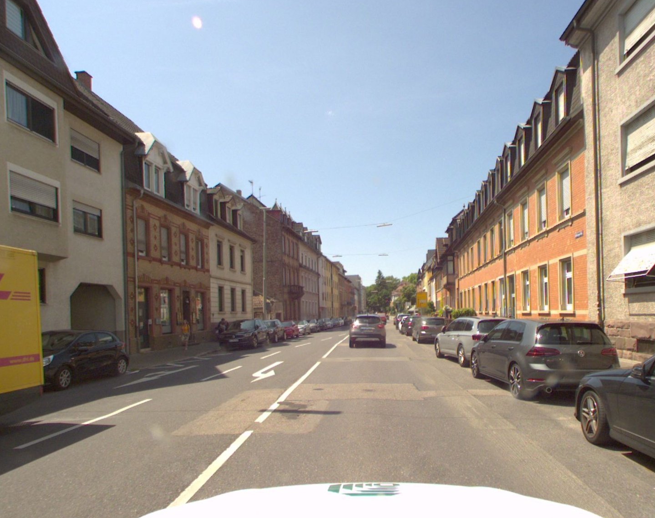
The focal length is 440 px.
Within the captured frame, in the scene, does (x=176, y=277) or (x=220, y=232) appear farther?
(x=220, y=232)

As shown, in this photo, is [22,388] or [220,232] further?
[220,232]

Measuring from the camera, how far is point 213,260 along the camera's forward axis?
3121 centimetres

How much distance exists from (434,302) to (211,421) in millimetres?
74242

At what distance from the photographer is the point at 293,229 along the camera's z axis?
57611 mm

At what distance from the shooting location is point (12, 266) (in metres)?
6.82

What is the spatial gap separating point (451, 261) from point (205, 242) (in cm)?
2721

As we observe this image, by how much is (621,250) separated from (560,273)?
4309mm

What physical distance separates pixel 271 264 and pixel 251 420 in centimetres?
4350

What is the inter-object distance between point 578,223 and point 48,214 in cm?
1826

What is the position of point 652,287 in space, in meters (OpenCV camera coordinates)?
(7.98, 0.69, 10.32)

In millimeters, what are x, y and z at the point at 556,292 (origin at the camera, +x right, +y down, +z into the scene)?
(8870, 1295, 16443)

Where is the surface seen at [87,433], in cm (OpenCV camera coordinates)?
(-336, 243, 619)

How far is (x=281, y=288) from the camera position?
48930 millimetres

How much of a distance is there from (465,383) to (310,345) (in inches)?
591

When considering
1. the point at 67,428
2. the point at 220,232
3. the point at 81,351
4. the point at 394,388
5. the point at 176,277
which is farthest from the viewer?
the point at 220,232

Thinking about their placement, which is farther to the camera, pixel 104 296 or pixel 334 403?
pixel 104 296

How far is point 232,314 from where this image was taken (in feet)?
111

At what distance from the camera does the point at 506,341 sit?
799 centimetres

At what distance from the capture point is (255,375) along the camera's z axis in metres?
11.7

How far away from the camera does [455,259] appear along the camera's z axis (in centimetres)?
4596

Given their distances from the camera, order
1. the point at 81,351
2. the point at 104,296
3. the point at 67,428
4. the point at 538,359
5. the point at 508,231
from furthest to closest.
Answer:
the point at 508,231, the point at 104,296, the point at 81,351, the point at 538,359, the point at 67,428

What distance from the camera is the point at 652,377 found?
12.7 feet
